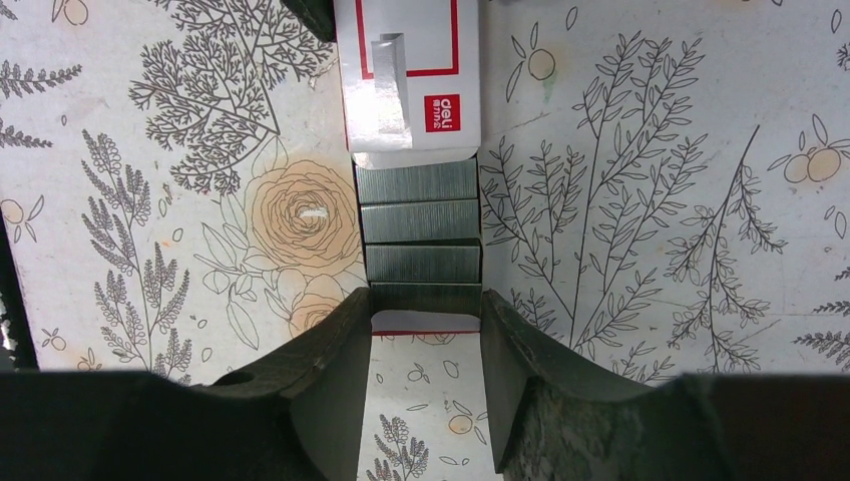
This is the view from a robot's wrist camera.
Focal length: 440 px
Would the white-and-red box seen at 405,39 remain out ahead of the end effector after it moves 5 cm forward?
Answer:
no
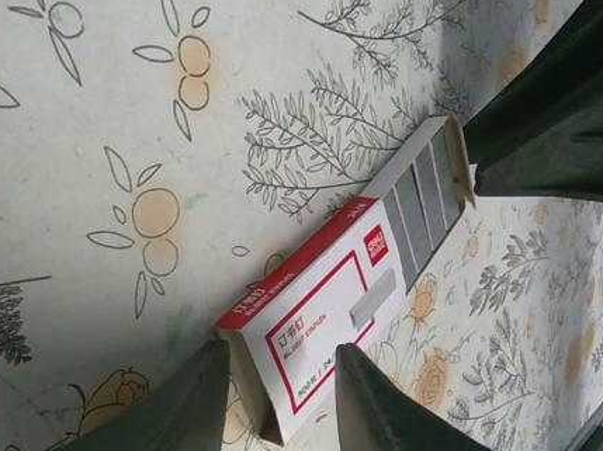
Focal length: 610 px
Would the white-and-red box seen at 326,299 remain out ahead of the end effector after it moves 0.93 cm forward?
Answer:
yes
